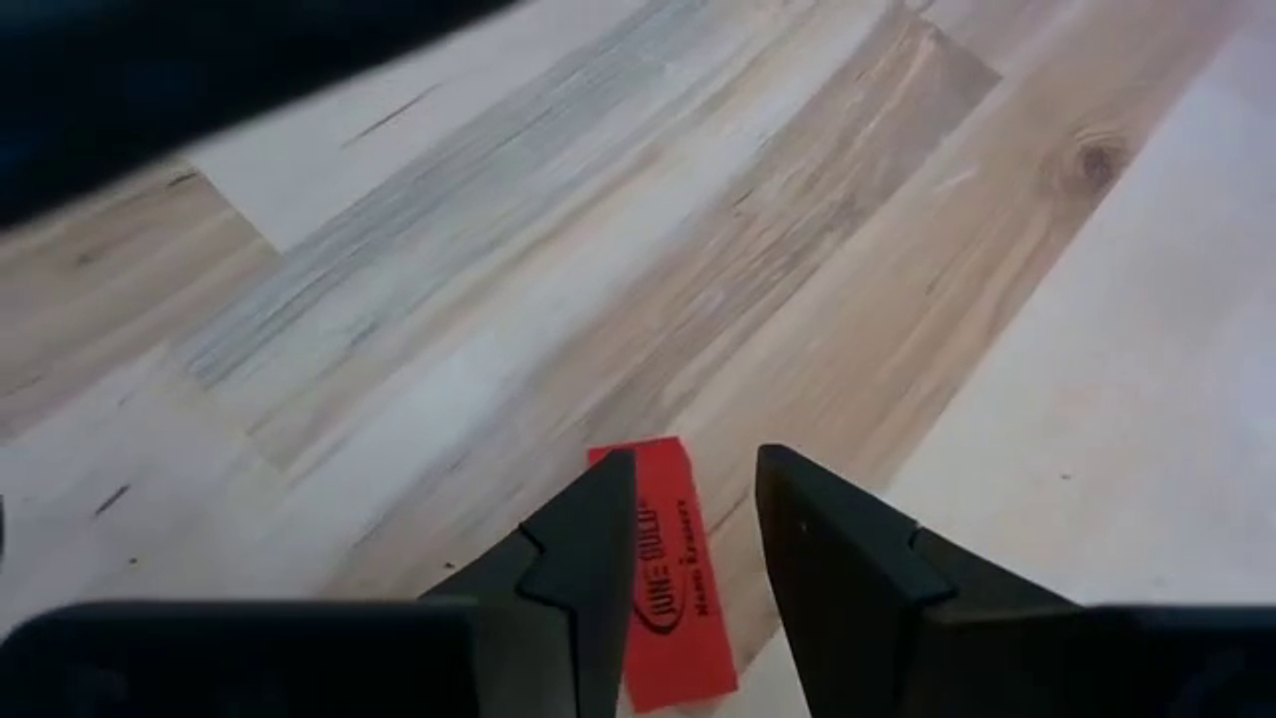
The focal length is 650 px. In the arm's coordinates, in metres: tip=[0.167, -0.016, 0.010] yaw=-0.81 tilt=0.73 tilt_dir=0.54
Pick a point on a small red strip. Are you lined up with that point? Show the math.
Small red strip: pixel (668, 569)
Going straight down, the gripper lands at: (672, 498)
Error right in the picture ≈ 0.000 m
Error up in the picture ≈ -0.013 m
Picture right, in the arm's axes = (cos(yaw), sin(yaw)) = (cos(-0.81), sin(-0.81)) = (0.689, -0.724)
Picture up, in the arm's axes = (-sin(yaw), cos(yaw)) = (0.724, 0.689)
Move = error right × picture right + error up × picture up = 0.000 × (0.689, -0.724) + (-0.013) × (0.724, 0.689) = (-0.009, -0.009) m
New position = tip + move = (0.167, -0.016) + (-0.009, -0.009) = (0.158, -0.025) m
Length of the move = √((-0.009)² + (-0.009)²) = 0.013 m
Lined up (within 0.02 m)? 0.013 < 0.02, so yes
